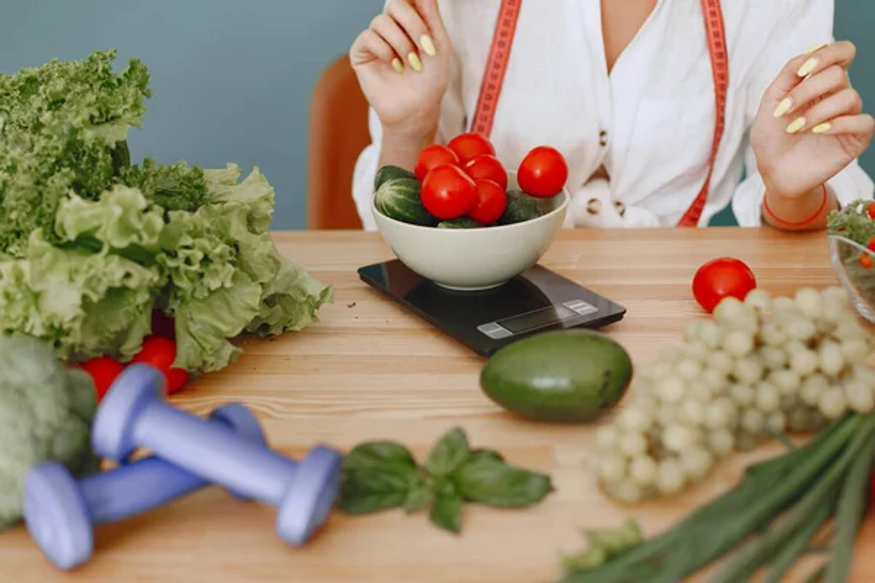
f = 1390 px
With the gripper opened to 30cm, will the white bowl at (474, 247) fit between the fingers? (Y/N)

Y

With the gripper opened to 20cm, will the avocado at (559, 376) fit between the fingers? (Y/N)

Y

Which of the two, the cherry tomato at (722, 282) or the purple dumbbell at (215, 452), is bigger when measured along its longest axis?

The purple dumbbell

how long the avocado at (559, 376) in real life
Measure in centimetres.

11.6cm

